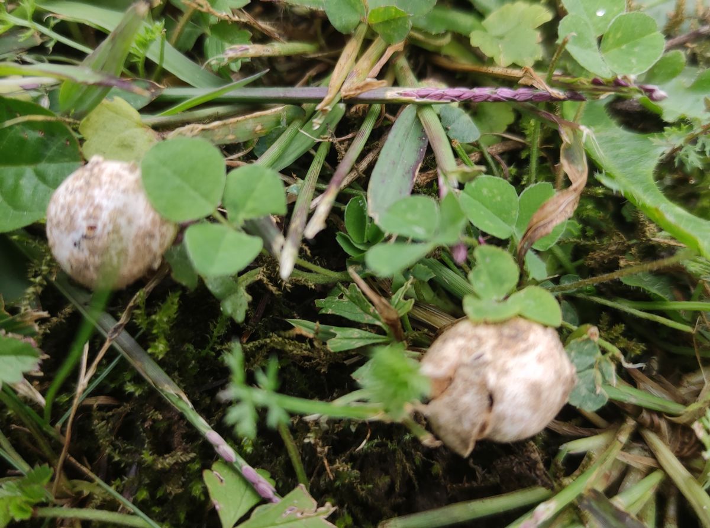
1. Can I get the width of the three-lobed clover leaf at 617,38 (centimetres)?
1.3
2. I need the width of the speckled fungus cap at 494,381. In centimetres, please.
1.4
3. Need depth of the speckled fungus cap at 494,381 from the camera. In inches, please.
2.3
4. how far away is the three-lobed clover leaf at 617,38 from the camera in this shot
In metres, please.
0.079
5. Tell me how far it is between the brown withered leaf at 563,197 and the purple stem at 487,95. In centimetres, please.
1.6
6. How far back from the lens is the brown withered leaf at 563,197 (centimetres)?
7.0
